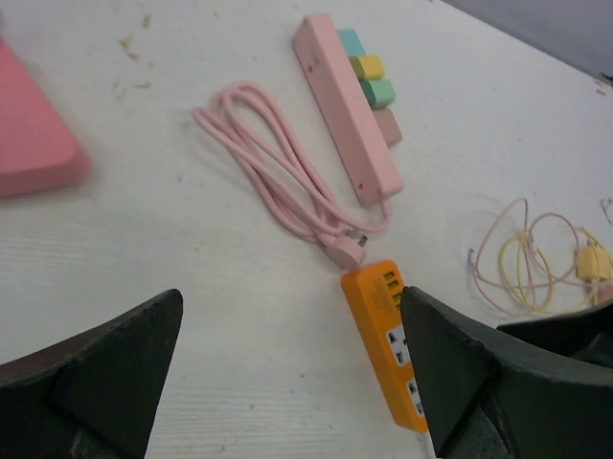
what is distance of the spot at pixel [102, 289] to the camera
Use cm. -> 28.1 centimetres.
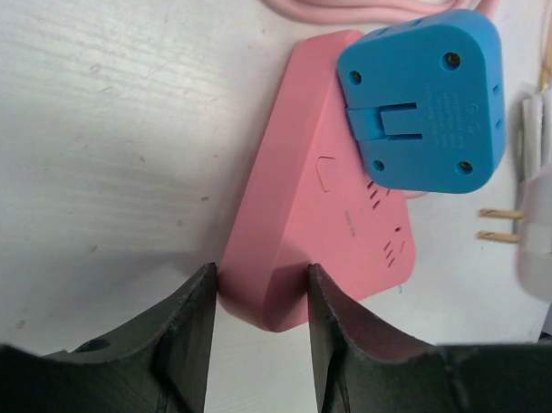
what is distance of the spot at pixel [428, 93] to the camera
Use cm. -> 12.1 centimetres.
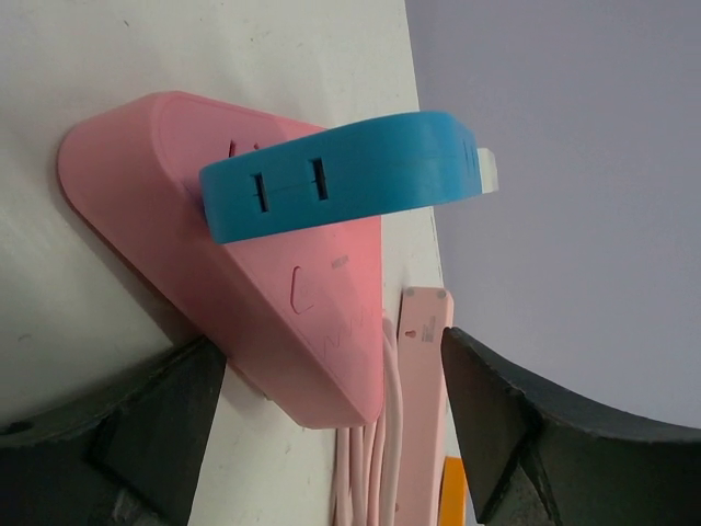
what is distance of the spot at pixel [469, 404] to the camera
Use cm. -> 11.8 centimetres.
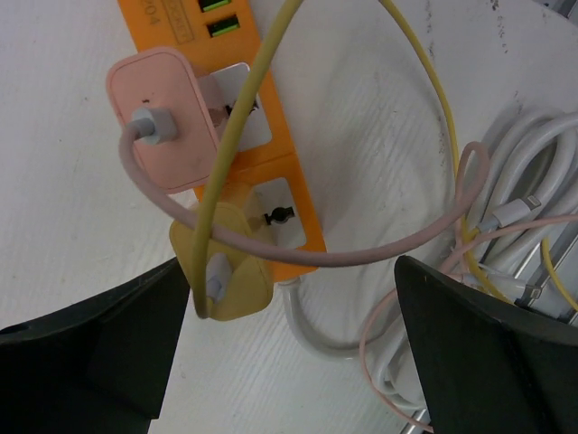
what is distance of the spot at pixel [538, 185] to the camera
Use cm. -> 18.2 centimetres.
